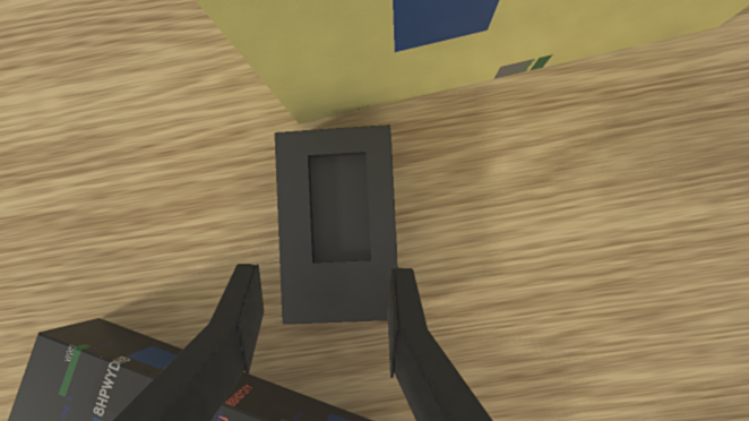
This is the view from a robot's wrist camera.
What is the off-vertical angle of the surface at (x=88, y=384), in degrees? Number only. 90
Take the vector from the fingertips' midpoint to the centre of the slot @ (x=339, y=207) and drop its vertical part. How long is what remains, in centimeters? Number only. 3
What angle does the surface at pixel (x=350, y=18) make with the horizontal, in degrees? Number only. 90
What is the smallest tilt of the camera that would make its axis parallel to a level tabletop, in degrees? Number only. 85
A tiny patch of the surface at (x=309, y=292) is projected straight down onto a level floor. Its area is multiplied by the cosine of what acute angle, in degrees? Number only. 0
